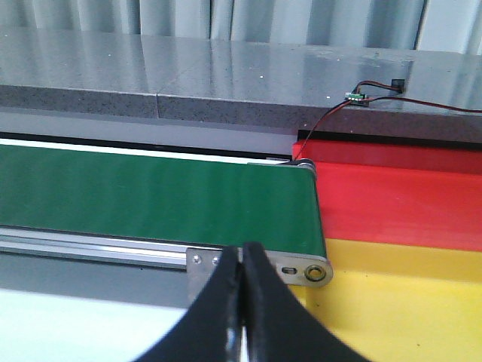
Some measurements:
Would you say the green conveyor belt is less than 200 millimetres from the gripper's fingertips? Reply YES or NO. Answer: NO
